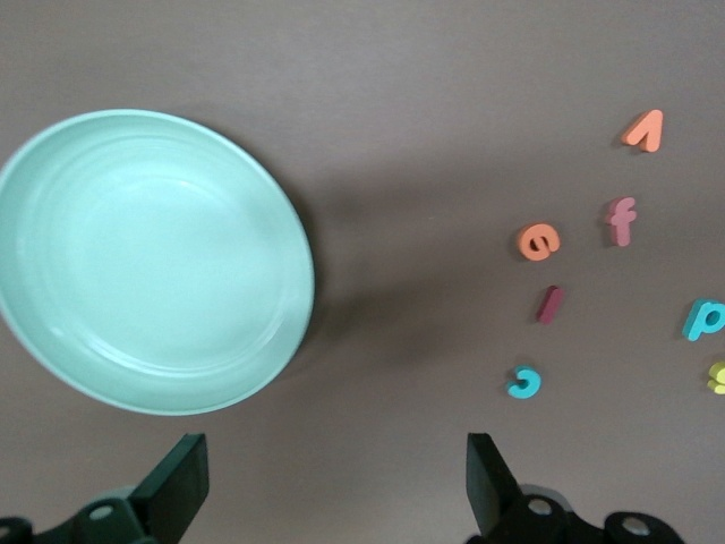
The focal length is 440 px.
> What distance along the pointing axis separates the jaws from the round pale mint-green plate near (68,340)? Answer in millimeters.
127mm
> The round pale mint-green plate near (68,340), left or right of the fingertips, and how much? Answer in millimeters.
left: 188mm
